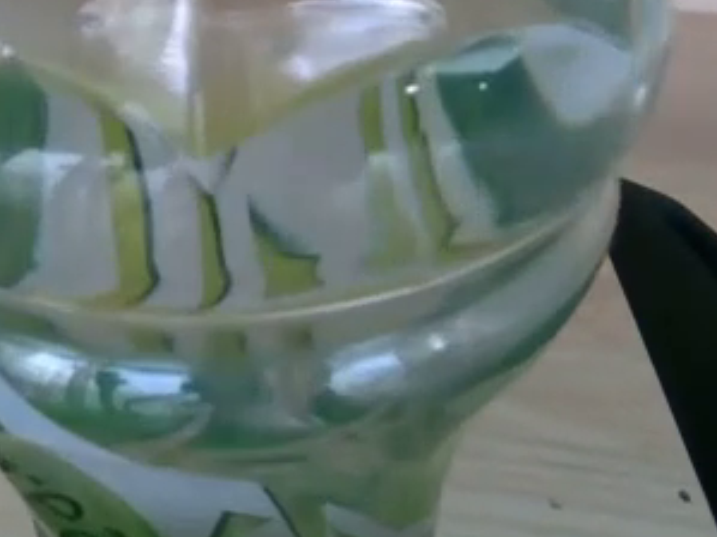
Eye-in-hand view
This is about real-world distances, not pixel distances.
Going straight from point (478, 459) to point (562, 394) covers 3.6 centimeters.
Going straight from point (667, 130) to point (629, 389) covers 14.2 centimeters.
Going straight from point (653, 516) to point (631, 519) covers 0.6 centimeters.
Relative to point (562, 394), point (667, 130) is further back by 9.8 centimeters.
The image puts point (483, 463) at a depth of 23.1 centimeters.
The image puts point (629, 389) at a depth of 25.2 centimeters.
